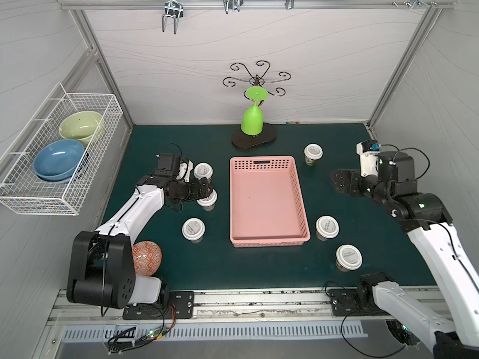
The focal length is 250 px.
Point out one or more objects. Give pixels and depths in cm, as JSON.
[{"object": "aluminium base rail", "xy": [208, 304], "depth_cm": 76.3}, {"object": "blue bowl", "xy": [57, 160], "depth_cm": 66.4}, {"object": "green upside-down wine glass", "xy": [252, 119], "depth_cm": 92.4}, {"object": "white slotted cable duct", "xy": [233, 330], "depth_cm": 71.4}, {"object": "dark oval stand base", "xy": [240, 140], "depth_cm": 117.0}, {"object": "bronze scroll stand rod", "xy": [259, 83], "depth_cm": 93.9}]
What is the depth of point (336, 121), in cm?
126.1
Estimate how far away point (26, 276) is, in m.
0.658
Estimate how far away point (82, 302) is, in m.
0.432
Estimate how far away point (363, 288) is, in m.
0.671
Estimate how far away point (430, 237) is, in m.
0.451
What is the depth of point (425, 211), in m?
0.477
